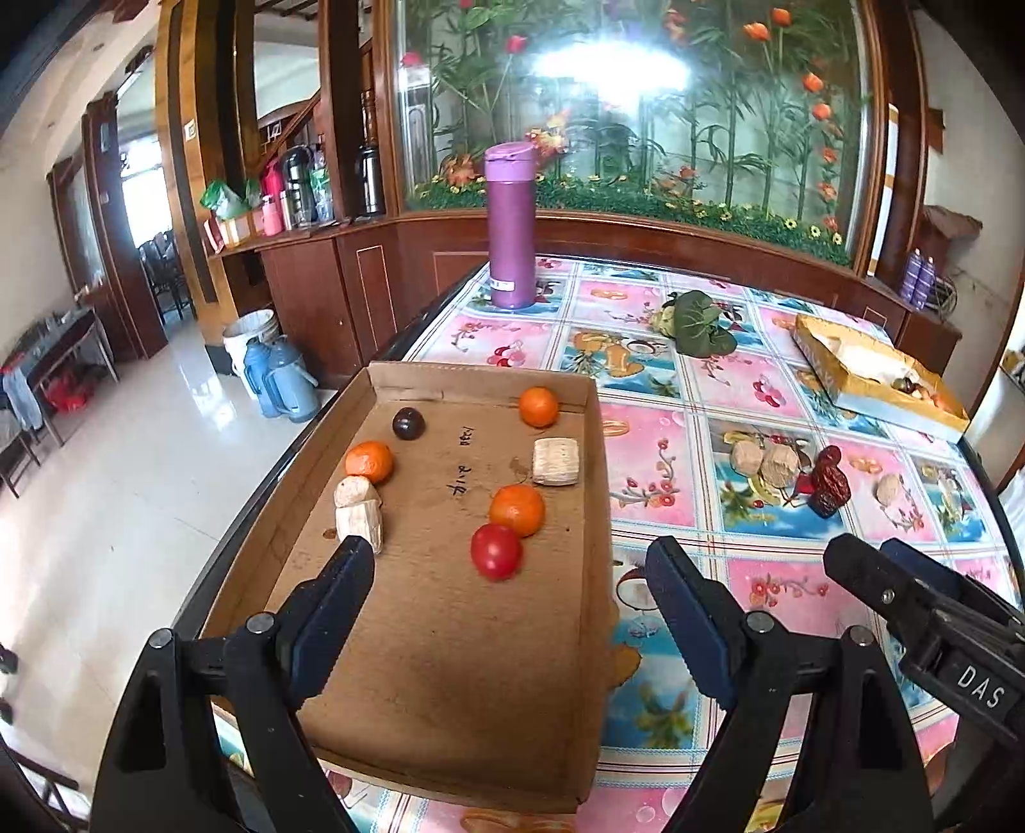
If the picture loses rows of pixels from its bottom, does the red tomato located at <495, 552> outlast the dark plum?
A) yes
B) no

B

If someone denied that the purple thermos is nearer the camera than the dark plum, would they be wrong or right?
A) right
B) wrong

A

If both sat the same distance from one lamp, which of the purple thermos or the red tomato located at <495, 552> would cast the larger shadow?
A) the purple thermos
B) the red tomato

A

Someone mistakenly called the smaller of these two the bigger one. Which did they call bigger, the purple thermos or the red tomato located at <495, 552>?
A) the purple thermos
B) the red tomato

B

